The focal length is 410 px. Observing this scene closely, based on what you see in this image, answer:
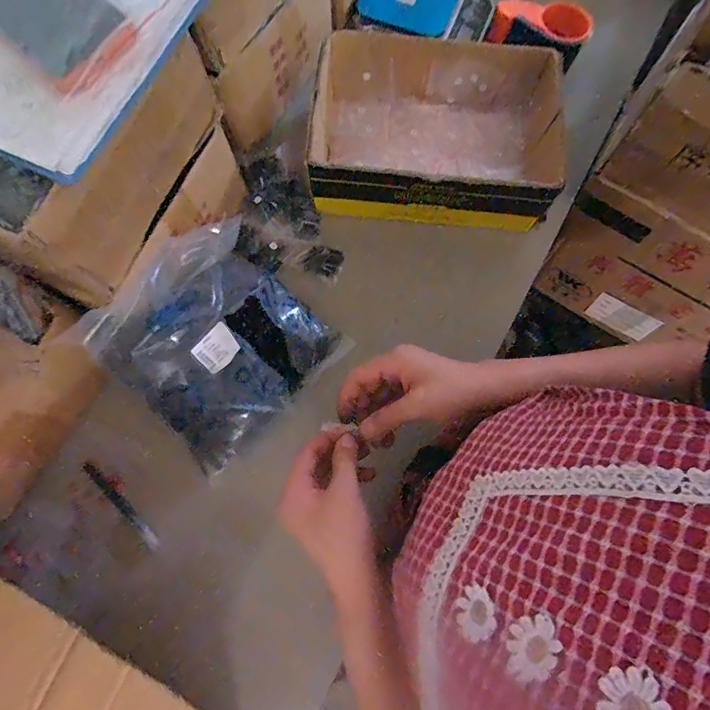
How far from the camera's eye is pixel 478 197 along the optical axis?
1.648 feet

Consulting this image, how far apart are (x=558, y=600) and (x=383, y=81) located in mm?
641

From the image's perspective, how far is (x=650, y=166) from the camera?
49.3 cm

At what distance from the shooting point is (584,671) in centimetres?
17.7

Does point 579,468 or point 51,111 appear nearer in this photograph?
point 579,468

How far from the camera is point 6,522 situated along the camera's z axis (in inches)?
17.40

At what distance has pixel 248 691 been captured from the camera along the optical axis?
1.440 ft

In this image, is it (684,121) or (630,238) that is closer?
(684,121)

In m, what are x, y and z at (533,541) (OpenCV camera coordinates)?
(0.097, 0.102, 0.222)

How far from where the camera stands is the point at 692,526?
0.177m

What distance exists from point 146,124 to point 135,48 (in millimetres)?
71

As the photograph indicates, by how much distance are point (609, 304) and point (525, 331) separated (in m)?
0.177

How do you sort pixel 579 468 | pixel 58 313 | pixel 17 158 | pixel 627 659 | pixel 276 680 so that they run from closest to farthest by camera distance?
1. pixel 627 659
2. pixel 579 468
3. pixel 17 158
4. pixel 58 313
5. pixel 276 680

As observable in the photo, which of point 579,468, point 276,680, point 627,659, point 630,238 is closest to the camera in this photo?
point 627,659

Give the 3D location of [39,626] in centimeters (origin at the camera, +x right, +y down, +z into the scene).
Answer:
(-24.9, 21.4, 32.3)

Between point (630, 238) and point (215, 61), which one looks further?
point (630, 238)

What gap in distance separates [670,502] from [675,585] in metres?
0.034

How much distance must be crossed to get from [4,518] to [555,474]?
54.2 cm

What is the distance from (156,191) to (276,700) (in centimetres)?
54.8

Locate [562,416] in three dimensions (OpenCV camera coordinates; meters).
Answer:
(0.135, 0.040, 0.266)

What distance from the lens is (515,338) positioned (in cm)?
84.9

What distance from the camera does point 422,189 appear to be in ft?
1.662

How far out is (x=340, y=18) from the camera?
24.72 inches
